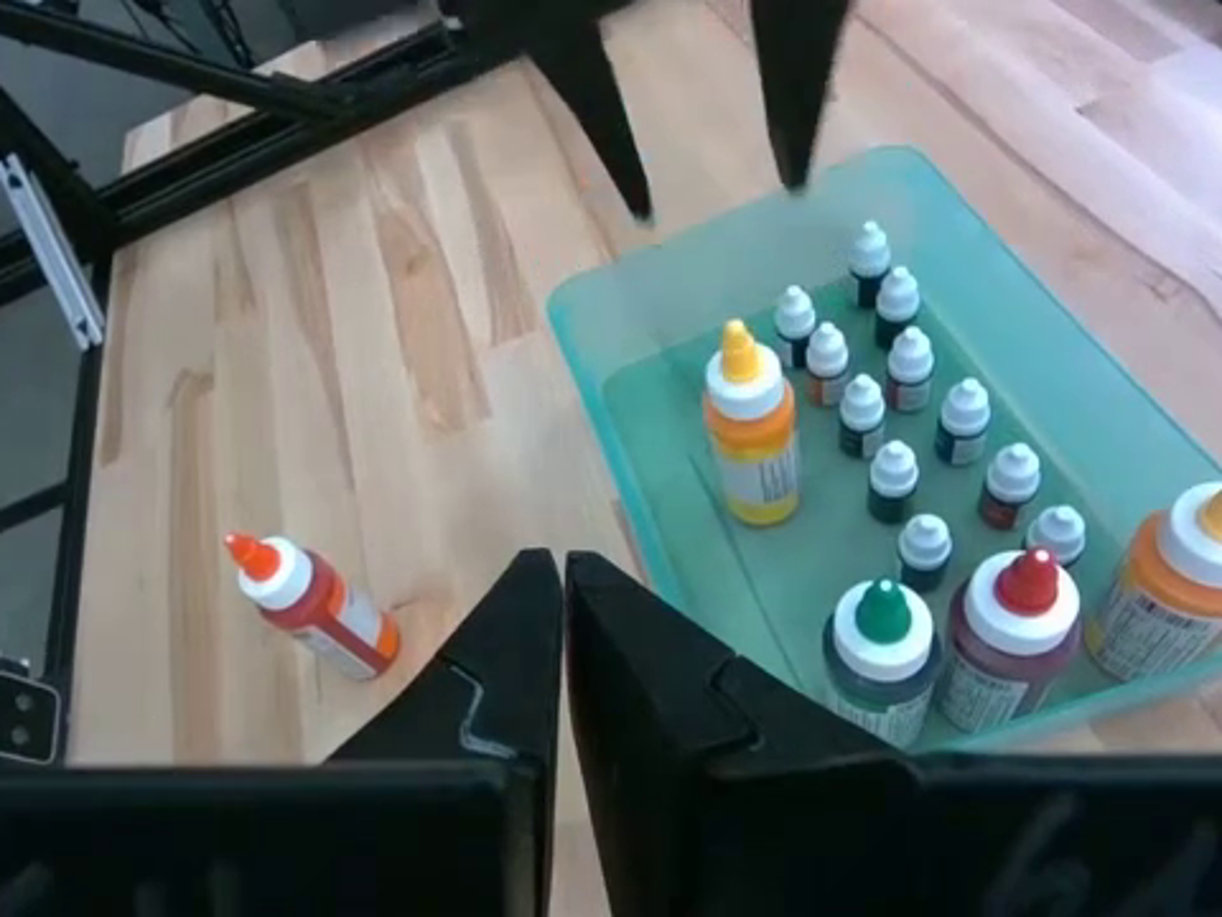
To move the view from the yellow-orange dropper bottle near column 749, row 398 over to the orange bottle near column 1202, row 569, should the camera pan right or left?
Right
Using top-left origin pixel coordinates, which of the yellow-orange dropper bottle near column 749, row 398 or the orange bottle near column 1202, row 569 has the minimum vertical coordinate?
The yellow-orange dropper bottle
Which side of the orange bottle near column 1202, row 569, right or left in the camera view, faces away from the yellow-orange dropper bottle near column 749, row 398?
Right
